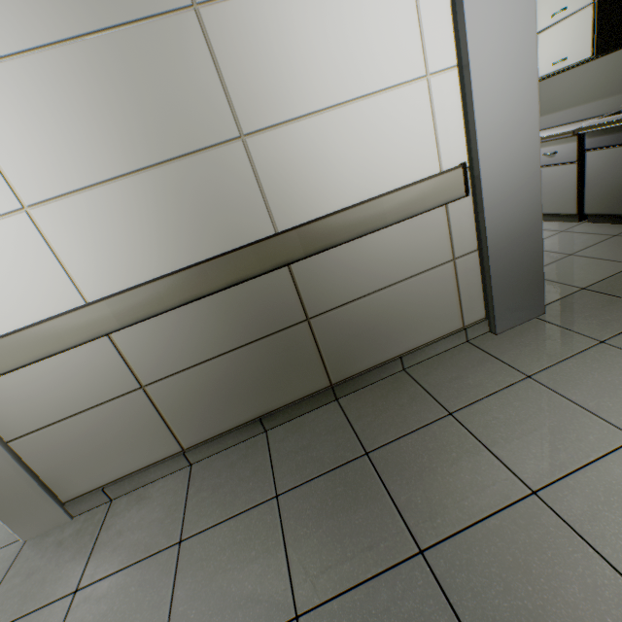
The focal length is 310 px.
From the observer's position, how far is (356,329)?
6.41 ft

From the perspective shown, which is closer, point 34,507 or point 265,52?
point 265,52

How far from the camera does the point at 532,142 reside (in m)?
1.75

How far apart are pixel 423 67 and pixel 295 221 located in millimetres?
995

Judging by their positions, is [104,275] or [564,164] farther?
[564,164]

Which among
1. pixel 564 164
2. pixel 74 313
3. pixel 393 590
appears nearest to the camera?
pixel 393 590

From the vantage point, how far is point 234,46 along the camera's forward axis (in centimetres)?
136

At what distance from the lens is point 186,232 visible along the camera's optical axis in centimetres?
154

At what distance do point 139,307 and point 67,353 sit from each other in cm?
45

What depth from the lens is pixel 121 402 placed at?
5.70ft

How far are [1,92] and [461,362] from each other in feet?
8.58

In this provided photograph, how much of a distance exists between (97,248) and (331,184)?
1193 millimetres

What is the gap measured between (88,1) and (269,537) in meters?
2.32

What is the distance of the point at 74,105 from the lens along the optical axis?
1.29m

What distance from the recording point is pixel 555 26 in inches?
119

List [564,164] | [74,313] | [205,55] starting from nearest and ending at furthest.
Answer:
1. [205,55]
2. [74,313]
3. [564,164]

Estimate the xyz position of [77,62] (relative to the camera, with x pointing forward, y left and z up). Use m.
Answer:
(1.25, 0.94, 1.00)

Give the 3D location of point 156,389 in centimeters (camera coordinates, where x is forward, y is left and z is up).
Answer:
(176, 87, -44)

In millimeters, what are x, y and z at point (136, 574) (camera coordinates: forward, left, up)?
(1426, 800, -1210)

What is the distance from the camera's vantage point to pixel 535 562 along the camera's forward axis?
1.03 m

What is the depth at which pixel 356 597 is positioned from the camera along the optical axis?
1.10 m

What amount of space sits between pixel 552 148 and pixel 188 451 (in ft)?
14.6

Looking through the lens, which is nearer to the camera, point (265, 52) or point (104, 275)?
point (265, 52)
